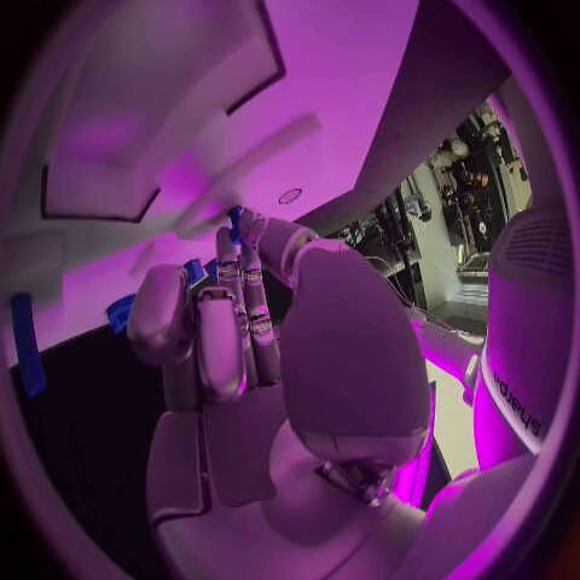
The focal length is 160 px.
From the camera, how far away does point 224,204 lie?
98 millimetres

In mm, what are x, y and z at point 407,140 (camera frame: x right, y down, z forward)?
(136, -133, 121)

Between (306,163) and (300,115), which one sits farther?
(306,163)

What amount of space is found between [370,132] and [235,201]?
11.1cm

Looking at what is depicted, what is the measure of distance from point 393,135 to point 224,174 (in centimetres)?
15.4

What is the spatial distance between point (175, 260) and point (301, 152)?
13.2 centimetres

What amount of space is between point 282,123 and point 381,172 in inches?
8.11

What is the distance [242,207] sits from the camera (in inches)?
4.43

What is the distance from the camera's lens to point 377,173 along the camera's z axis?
19.3 centimetres

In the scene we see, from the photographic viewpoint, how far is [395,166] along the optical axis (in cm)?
18.5

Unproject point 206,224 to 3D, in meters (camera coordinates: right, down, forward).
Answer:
(-0.059, -0.039, 0.108)

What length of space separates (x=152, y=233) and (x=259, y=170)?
76 mm

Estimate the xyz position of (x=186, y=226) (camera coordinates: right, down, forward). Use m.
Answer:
(-0.070, -0.035, 0.099)

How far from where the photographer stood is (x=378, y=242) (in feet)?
4.292

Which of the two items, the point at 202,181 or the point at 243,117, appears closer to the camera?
the point at 243,117

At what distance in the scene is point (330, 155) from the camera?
0.107 metres

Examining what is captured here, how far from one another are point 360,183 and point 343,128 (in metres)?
0.150

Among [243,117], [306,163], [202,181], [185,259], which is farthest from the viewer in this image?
[185,259]

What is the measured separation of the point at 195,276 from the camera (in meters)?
0.153

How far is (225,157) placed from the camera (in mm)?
67

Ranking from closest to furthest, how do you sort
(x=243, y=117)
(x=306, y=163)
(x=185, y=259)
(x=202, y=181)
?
(x=243, y=117) < (x=202, y=181) < (x=306, y=163) < (x=185, y=259)

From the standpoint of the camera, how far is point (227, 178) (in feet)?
0.260

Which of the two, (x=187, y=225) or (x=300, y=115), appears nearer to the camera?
(x=300, y=115)
